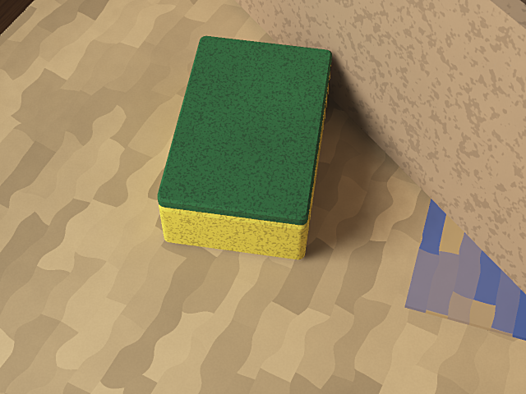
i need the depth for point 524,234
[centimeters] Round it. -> 35 centimeters
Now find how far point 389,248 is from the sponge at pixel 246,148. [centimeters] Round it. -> 8 centimeters
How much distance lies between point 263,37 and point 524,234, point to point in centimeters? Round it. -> 18 centimeters
